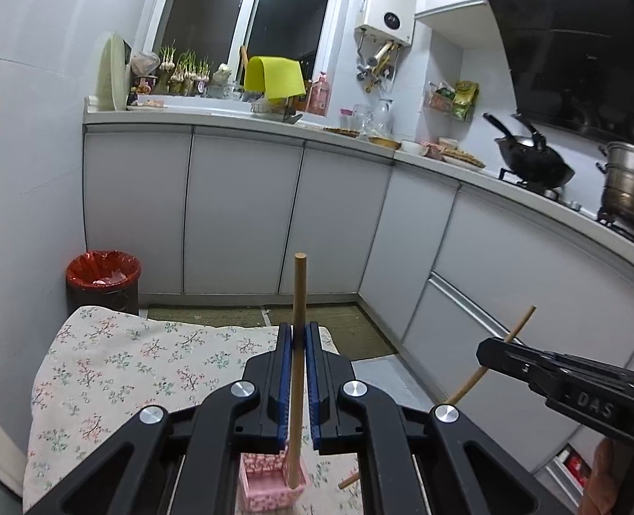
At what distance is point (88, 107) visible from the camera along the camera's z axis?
2.094ft

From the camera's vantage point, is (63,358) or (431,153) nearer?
(63,358)

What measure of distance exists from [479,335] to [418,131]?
3.590ft

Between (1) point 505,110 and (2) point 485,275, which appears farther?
(1) point 505,110

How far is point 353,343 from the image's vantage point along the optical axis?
117.1 cm

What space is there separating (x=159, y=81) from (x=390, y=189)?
1246 millimetres

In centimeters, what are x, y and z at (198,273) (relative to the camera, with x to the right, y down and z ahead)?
(-45.4, 6.0, 105.7)

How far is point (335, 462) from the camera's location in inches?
14.88

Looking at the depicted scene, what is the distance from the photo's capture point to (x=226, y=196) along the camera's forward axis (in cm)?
97.5

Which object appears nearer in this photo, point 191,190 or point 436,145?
point 191,190

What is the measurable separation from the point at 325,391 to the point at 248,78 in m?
1.28

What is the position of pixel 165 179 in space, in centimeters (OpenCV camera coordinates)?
(-50.4, -26.4, 86.4)

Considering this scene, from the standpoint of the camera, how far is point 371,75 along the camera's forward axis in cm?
143.3

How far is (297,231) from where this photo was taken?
3.733 feet

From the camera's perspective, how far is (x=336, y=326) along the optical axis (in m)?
1.25

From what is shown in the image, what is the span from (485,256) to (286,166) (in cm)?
72.6

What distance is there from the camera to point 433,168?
3.044 feet

